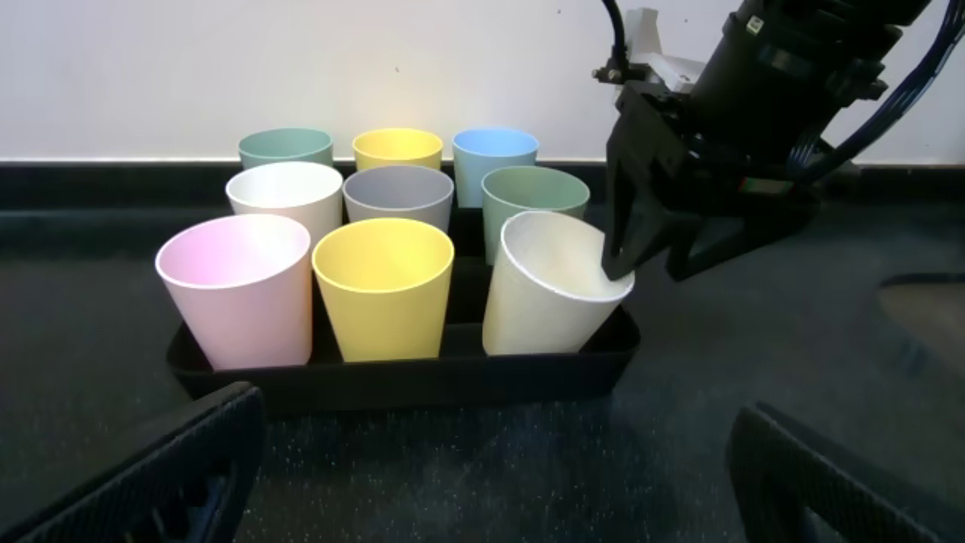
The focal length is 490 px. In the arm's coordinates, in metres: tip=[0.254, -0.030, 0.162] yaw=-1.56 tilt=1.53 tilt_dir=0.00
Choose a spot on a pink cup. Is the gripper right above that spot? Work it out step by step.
Pink cup: at (238, 287)
Going straight down, the gripper lands: below the picture
Gap right in the picture: about -0.114 m
Gap up in the picture: about 0.119 m
Picture right, in the arm's axes = (cos(yaw), sin(yaw)) = (cos(-1.56), sin(-1.56)) = (0.011, -1.000)
Picture up, in the arm's axes = (-sin(yaw), cos(yaw)) = (1.000, 0.011)
Move = gap right * picture right + gap up * picture up = -0.114 * (0.011, -1.000) + 0.119 * (1.000, 0.011) = (0.118, 0.115) m
Goal = tip + move = (0.254, -0.030) + (0.118, 0.115) = (0.372, 0.085) m
Length of the move = sqrt(0.118^2 + 0.115^2) = 0.165 m
Lined up (within 0.02 m)? 0.165 >= 0.02, so no
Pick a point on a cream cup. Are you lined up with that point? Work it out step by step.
Cream cup: at (546, 294)
Going straight down, the gripper lands: below the picture
Gap right in the picture: about 0.031 m
Gap up in the picture: about 0.146 m
Picture right, in the arm's axes = (cos(yaw), sin(yaw)) = (cos(-1.56), sin(-1.56)) = (0.011, -1.000)
Picture up, in the arm's axes = (-sin(yaw), cos(yaw)) = (1.000, 0.011)
Move = gap right * picture right + gap up * picture up = 0.031 * (0.011, -1.000) + 0.146 * (1.000, 0.011) = (0.146, -0.029) m
Goal = tip + move = (0.254, -0.030) + (0.146, -0.029) = (0.400, -0.059) m
Length of the move = sqrt(0.146^2 + (-0.029)^2) = 0.149 m
Lined up (within 0.02 m)? 0.149 >= 0.02, so no
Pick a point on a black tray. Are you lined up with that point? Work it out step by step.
Black tray: at (401, 383)
Going straight down, the gripper lands: below the picture
Gap right in the picture: about -0.042 m
Gap up in the picture: about 0.131 m
Picture right, in the arm's axes = (cos(yaw), sin(yaw)) = (cos(-1.56), sin(-1.56)) = (0.011, -1.000)
Picture up, in the arm's axes = (-sin(yaw), cos(yaw)) = (1.000, 0.011)
Move = gap right * picture right + gap up * picture up = -0.042 * (0.011, -1.000) + 0.131 * (1.000, 0.011) = (0.131, 0.043) m
Goal = tip + move = (0.254, -0.030) + (0.131, 0.043) = (0.385, 0.013) m
Length of the move = sqrt(0.131^2 + 0.043^2) = 0.138 m
Lined up (within 0.02 m)? 0.138 >= 0.02, so no
